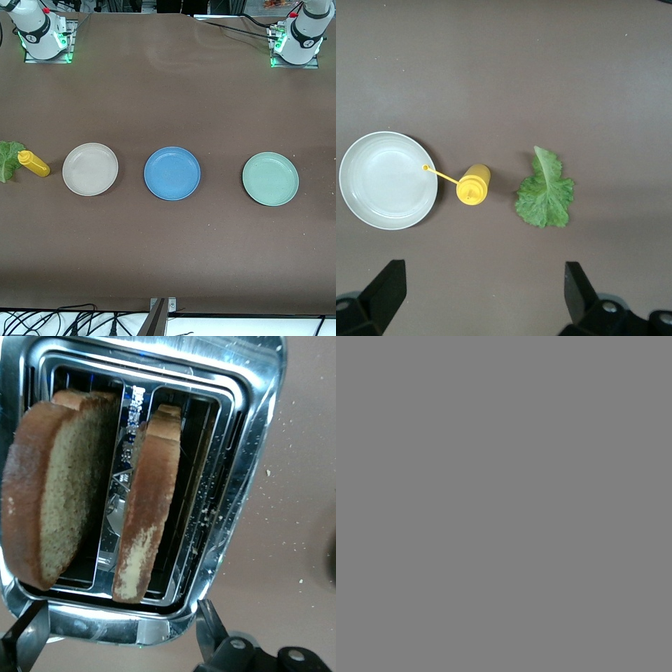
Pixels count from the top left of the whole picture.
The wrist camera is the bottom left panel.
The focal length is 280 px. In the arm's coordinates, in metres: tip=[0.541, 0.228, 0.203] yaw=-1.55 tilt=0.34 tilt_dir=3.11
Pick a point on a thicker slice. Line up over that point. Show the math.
Thicker slice: at (55, 507)
Spot straight below the gripper: (134, 483)
Error right in the image ≈ -0.029 m
Error up in the image ≈ 0.068 m (as if seen from straight overhead; perspective puts the point's pixel below the landing spot)
Image right, in the arm's axes = (cos(yaw), sin(yaw)) = (cos(-1.55), sin(-1.55)) = (0.021, -1.000)
Image up, in the arm's axes = (-sin(yaw), cos(yaw)) = (1.000, 0.021)
Move = error right × image right + error up × image up = -0.029 × (0.021, -1.000) + 0.068 × (1.000, 0.021) = (0.067, 0.030) m
New position = tip + move = (0.541, 0.228) + (0.067, 0.030) = (0.608, 0.258) m
Distance to move = √(0.067² + 0.030²) = 0.073 m
Lined up before moving (within 0.02 m)? 0.073 ≥ 0.02, so no
